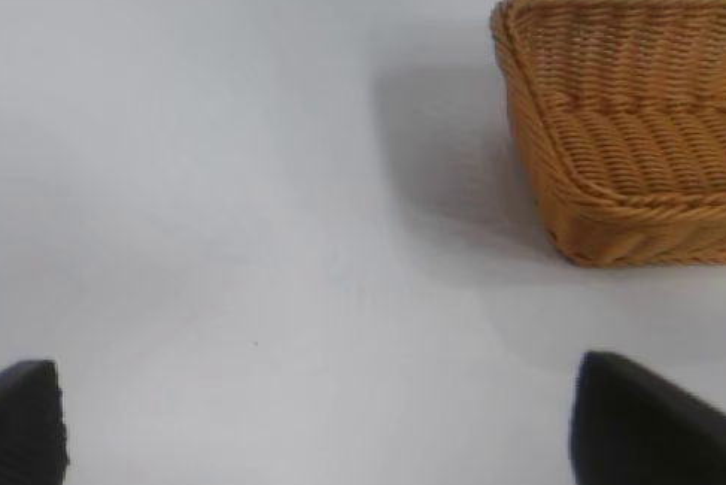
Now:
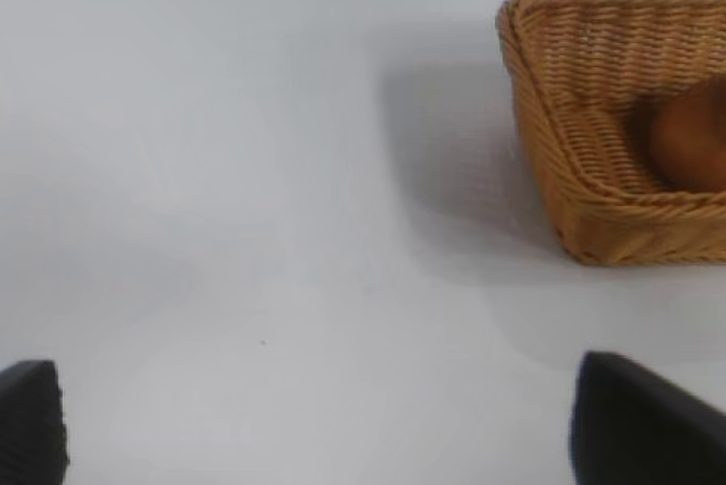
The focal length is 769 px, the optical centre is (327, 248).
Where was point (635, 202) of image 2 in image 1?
[628, 203]
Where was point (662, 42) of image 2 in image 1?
[655, 43]
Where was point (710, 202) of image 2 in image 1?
[702, 203]
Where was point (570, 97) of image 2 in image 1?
[563, 98]
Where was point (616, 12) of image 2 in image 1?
[609, 13]
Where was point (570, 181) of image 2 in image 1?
[563, 182]
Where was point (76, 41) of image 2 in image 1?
[69, 40]
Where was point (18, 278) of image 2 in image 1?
[10, 279]
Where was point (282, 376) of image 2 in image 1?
[275, 377]
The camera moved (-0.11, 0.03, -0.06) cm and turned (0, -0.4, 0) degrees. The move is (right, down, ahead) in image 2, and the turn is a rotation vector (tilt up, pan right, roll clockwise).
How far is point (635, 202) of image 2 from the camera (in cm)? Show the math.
Same point in image 1: (628, 203)
Lens distortion: small
With the camera's turn undone = (628, 203) rotated by (0, 0.4, 0) degrees = (634, 203)
Parallax in x = 634 - 635 = -1 px, too small to triangulate
Estimated depth ~ 38.7 cm
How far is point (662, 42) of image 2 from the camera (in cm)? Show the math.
Same point in image 1: (655, 43)
Lens distortion: small
With the camera's turn undone = (655, 43) rotated by (0, 0.4, 0) degrees = (661, 42)
Parallax in x = 661 - 662 = -1 px, too small to triangulate
Estimated depth ~ 52.4 cm
